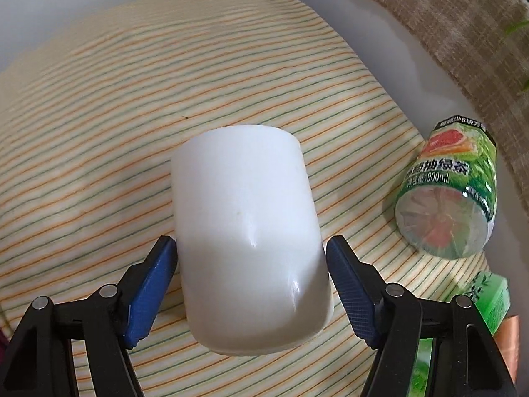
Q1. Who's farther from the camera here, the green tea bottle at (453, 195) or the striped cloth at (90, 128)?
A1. The striped cloth is further away.

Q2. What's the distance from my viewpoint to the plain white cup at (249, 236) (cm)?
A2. 9.6 cm from the camera.

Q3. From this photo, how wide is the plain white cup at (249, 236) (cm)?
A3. It's about 6.4 cm across.

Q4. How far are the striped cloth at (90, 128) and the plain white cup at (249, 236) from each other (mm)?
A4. 167 mm or so.

